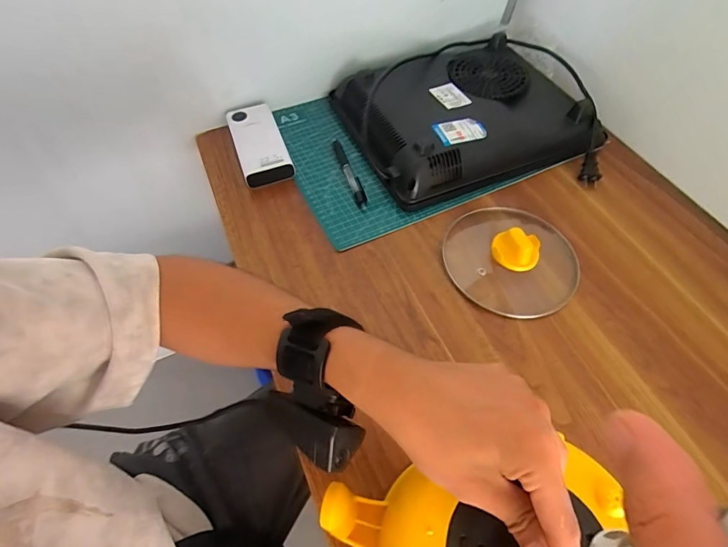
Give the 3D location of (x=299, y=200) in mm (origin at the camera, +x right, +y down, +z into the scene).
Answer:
(-87, -98, 553)

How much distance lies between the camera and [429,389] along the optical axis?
0.219m

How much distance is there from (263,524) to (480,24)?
84.0 centimetres

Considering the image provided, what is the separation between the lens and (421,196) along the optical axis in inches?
21.13

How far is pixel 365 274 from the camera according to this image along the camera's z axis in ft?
1.586

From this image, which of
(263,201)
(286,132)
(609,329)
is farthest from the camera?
(286,132)

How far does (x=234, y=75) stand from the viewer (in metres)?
0.592

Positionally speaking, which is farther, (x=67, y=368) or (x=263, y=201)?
(x=263, y=201)

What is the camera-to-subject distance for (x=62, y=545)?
0.247m

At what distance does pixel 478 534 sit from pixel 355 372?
12.5 cm

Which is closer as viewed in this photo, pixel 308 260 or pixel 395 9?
pixel 308 260

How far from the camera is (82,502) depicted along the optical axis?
26.8cm

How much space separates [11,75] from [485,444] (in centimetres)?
84.6

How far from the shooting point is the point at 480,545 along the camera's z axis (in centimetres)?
24.1

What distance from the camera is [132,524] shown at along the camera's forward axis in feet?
0.990

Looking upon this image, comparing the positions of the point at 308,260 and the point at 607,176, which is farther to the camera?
the point at 607,176

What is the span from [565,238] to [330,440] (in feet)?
1.354

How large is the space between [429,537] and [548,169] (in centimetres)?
51.1

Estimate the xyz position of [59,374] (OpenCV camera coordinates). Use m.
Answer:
(-0.191, 0.064, 0.258)

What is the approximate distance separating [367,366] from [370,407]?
2.2cm

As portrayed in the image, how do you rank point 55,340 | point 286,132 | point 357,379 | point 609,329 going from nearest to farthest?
point 357,379 < point 55,340 < point 609,329 < point 286,132

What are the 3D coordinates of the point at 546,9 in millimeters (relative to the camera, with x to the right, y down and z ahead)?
(304, -440, 685)

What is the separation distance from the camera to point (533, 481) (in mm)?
202
